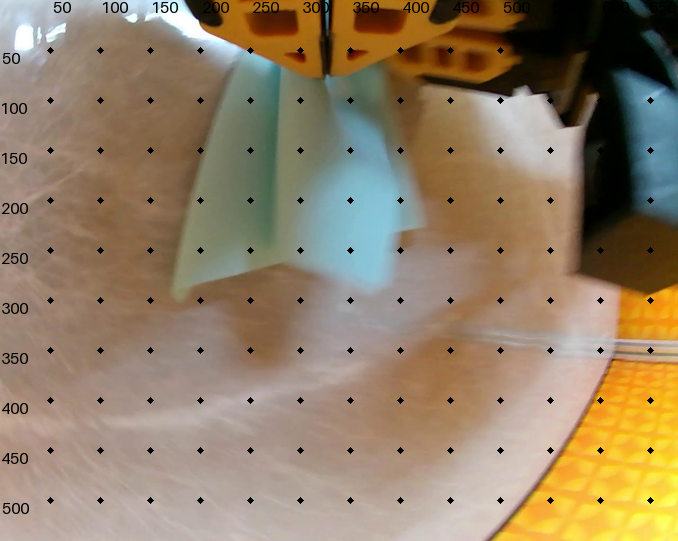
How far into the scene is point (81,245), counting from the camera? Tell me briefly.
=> In camera coordinates, point (81,245) has a depth of 70mm.
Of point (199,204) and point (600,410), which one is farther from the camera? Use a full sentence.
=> Between point (600,410) and point (199,204), the more distant from the lens is point (600,410).
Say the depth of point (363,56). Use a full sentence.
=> From where the picture was taken, point (363,56) is about 75mm away.
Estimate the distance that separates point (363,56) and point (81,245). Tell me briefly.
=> Point (363,56) and point (81,245) are 82mm apart.
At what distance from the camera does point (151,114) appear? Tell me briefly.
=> The camera depth at point (151,114) is 80mm.
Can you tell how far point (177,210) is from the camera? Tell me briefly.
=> The depth of point (177,210) is 85mm.
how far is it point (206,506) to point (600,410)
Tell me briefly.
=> The distance separating point (206,506) and point (600,410) is roughly 571mm.
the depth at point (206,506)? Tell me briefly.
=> The range from the camera to point (206,506) is 83mm.
